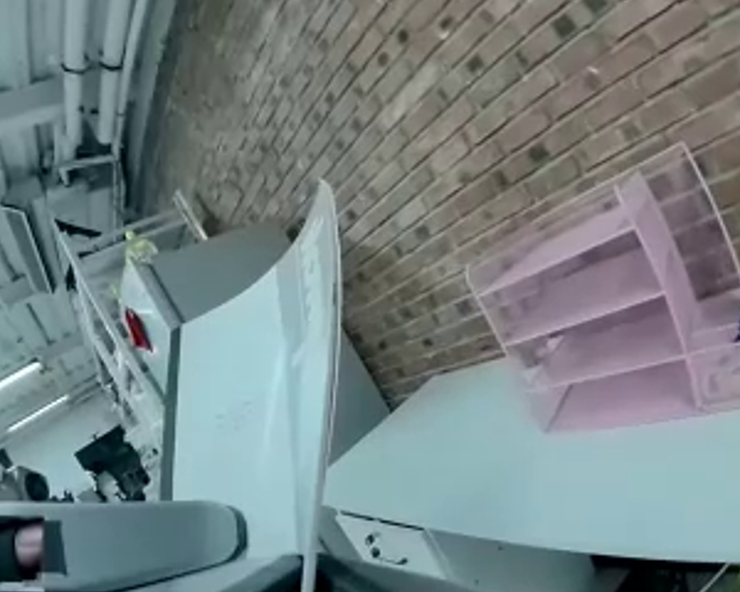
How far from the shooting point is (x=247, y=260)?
114.6 centimetres

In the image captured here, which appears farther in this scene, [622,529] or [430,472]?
[430,472]

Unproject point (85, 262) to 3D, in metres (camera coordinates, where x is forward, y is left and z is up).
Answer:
(1.318, 1.181, 0.191)

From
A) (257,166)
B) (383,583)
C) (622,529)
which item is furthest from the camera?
(257,166)

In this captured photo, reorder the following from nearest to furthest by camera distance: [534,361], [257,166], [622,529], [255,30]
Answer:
1. [622,529]
2. [534,361]
3. [255,30]
4. [257,166]

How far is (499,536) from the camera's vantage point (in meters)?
0.381

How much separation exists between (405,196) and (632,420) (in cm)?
76.6

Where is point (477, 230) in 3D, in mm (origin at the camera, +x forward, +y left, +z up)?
(930, -262, 163)

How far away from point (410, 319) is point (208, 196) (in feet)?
3.714

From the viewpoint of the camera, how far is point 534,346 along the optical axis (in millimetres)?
528

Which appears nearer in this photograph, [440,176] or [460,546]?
[460,546]

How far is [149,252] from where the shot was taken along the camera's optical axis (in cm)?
110.2

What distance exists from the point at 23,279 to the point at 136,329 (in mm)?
2630

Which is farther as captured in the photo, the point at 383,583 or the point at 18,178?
the point at 18,178

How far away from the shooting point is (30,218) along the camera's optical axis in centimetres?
174.6

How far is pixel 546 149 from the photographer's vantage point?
0.763 metres

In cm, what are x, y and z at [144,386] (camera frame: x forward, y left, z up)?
(125.1, 87.5, -32.6)

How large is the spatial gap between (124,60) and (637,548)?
2045 mm

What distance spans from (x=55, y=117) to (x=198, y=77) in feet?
2.683

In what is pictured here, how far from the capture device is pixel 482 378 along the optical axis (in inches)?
36.54

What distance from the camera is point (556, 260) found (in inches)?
17.93

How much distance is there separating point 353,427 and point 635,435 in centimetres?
88.4

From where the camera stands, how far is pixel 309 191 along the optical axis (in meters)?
1.238
